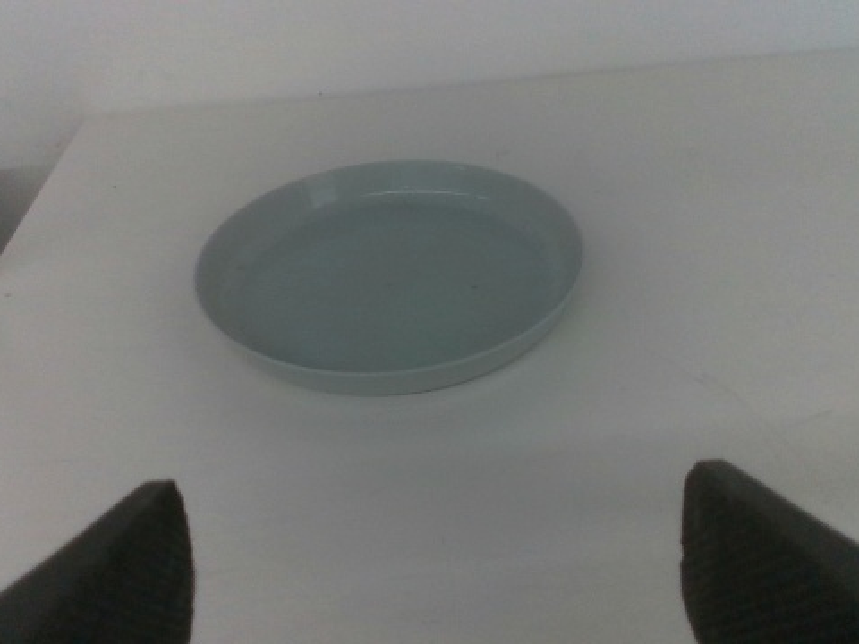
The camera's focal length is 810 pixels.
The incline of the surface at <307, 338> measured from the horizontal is 0 deg.
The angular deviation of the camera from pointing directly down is 54 deg.
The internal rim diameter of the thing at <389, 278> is 18 cm.
